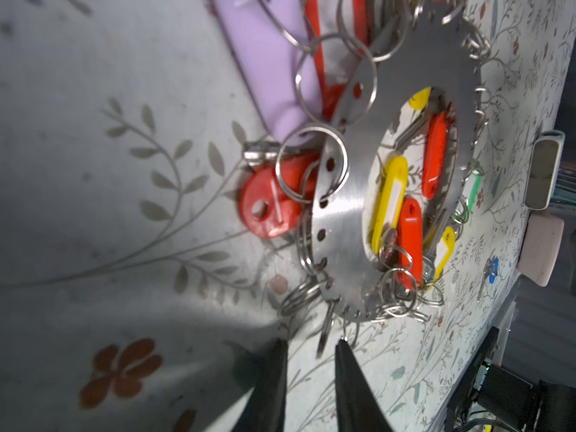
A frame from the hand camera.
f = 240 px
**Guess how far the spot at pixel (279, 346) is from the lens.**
9 cm.

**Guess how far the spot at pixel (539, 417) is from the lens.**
28 cm.

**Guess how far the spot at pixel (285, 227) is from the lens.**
8 cm.

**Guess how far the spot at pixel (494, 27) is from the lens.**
16 cm.

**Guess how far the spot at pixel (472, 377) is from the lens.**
34 cm.

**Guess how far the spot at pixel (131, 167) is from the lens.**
6 cm.

